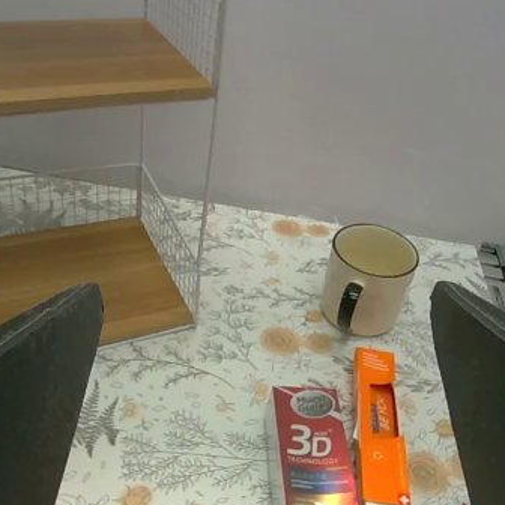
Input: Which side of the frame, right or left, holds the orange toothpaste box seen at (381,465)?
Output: Right
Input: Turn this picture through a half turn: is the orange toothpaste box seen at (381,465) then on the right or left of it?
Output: Left
